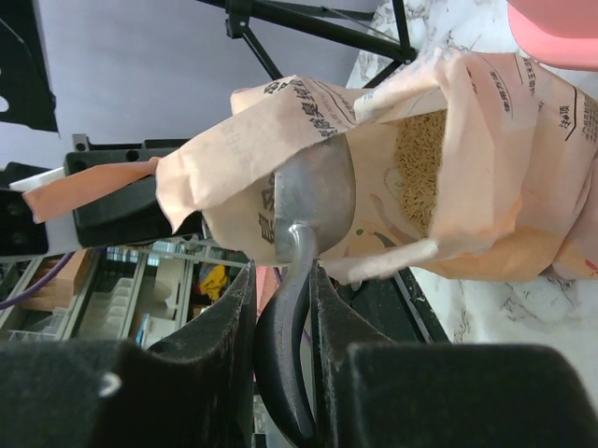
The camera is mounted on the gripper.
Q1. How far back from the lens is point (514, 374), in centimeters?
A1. I'd estimate 3 centimeters.

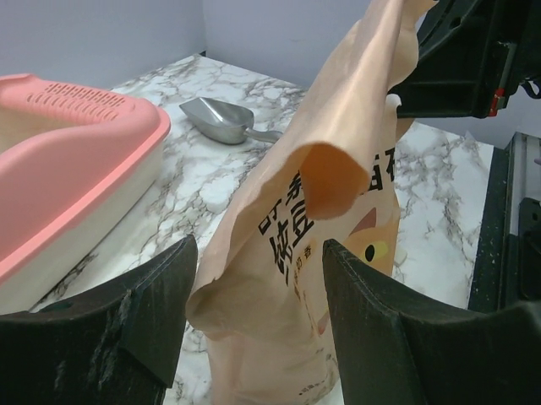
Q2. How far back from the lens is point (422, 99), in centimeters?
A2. I'd estimate 24 centimeters.

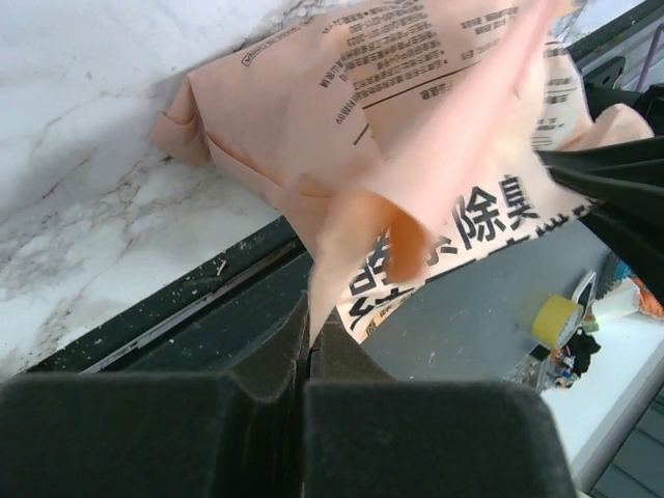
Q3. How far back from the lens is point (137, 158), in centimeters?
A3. I'd estimate 20 centimeters.

